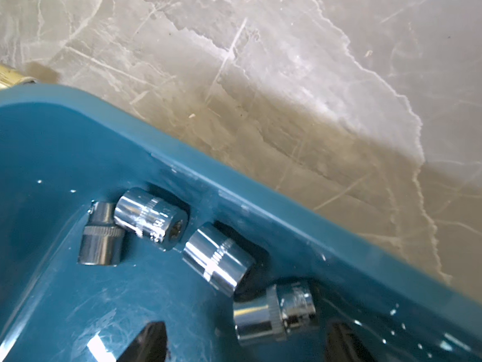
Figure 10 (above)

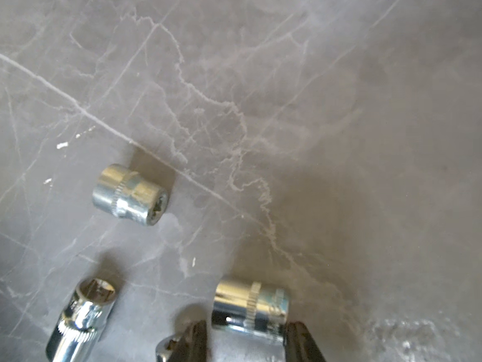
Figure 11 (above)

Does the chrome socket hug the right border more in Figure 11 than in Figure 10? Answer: no
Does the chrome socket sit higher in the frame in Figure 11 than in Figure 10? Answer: yes
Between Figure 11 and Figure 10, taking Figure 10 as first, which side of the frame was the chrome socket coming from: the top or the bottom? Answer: the bottom
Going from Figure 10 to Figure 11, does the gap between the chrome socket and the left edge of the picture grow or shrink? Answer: shrink
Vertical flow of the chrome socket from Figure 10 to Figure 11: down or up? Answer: up
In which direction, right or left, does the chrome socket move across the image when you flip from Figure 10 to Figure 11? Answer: left
